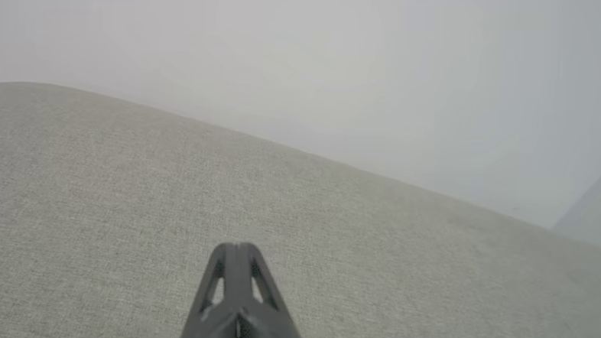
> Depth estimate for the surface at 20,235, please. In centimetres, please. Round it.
21 cm
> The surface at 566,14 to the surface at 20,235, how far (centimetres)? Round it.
77 cm
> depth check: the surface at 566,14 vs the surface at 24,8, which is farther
The surface at 566,14
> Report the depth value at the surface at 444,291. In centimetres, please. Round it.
32 cm
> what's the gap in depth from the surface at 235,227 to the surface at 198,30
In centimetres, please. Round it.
28 cm
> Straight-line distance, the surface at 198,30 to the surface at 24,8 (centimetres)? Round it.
27 cm
